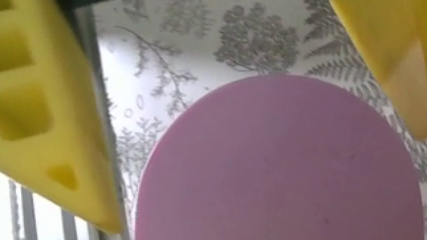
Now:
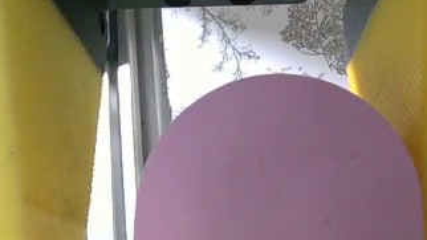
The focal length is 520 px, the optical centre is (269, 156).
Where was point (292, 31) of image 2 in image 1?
[225, 51]
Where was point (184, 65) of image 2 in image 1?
[126, 93]
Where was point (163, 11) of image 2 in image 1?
[101, 43]
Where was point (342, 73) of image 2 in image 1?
hidden
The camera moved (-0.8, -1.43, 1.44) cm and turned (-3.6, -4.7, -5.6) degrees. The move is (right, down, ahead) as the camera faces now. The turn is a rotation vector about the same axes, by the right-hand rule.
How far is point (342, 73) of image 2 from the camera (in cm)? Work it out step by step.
In image 1: hidden, so can't triangulate
Depth: about 33.0 cm
